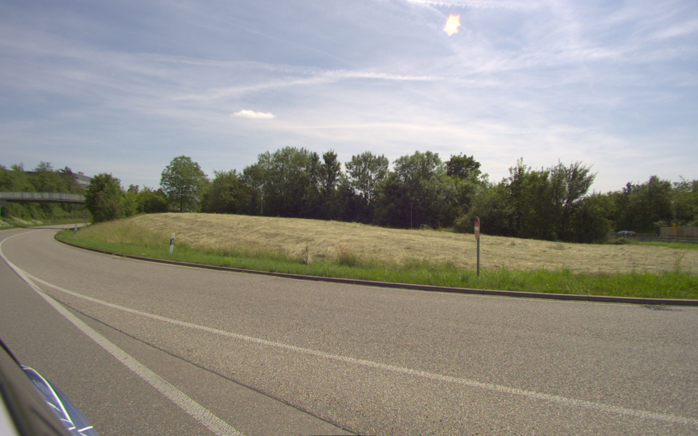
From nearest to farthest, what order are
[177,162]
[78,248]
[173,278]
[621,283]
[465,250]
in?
[621,283]
[173,278]
[465,250]
[78,248]
[177,162]

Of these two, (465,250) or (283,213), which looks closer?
(465,250)

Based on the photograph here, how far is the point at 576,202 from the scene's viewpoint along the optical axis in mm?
34062

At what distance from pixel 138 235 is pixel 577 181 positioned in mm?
39191

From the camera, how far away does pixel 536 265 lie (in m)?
11.7

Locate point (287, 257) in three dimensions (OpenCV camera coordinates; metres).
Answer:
(-2.12, 1.50, 13.65)

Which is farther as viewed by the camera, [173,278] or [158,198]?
[158,198]

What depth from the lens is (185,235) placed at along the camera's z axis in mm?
24798

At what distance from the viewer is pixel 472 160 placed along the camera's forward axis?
6118 centimetres

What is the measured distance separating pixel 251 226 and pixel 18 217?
81567 millimetres

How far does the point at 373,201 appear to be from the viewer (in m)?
50.9

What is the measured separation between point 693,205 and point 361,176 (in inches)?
1924

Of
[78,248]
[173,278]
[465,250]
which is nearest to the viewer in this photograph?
[173,278]

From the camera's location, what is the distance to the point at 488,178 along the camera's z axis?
46154 millimetres

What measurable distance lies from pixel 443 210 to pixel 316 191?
66.9 feet

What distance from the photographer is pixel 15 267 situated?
1301 centimetres

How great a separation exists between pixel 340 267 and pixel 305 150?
5068cm

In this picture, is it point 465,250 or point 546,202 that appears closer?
point 465,250

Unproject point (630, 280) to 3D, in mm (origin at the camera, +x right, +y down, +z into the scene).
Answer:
(6695, 1447, 8447)

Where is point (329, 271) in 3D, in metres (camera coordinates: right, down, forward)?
(-0.39, 1.45, 9.95)

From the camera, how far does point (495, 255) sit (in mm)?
14695

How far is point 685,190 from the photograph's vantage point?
53.9 metres

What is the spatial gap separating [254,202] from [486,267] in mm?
62871
